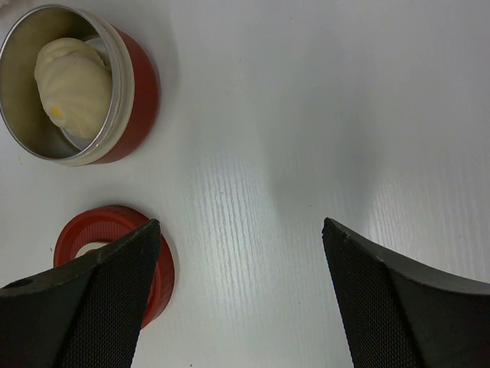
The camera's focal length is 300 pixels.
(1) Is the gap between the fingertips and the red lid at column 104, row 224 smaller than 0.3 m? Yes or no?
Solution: Yes
